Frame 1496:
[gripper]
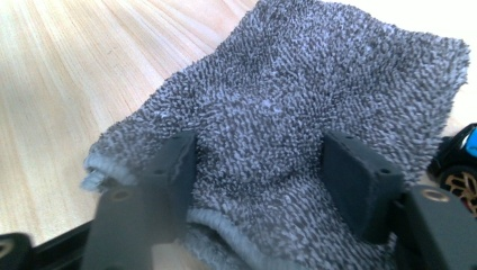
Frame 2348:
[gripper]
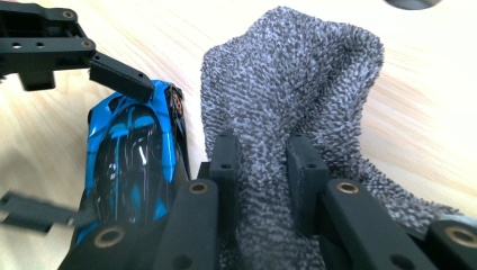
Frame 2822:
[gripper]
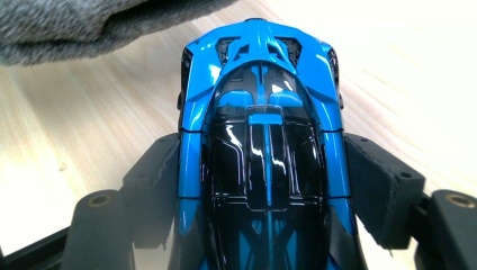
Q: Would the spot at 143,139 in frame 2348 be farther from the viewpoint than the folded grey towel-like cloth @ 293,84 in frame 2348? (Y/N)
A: Y
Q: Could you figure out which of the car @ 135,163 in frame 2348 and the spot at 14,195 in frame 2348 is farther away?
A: the car @ 135,163 in frame 2348
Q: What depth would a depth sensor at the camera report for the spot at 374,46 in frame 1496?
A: 0.098 m
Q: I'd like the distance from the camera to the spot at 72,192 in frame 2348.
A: 0.182 m
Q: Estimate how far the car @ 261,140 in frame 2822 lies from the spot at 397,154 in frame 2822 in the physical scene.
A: 0.133 m
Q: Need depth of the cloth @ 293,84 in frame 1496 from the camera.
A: 0.095 m
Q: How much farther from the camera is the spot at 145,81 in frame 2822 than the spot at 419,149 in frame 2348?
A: 0.042 m
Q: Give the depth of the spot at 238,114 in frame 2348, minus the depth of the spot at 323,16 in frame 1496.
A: -0.021 m
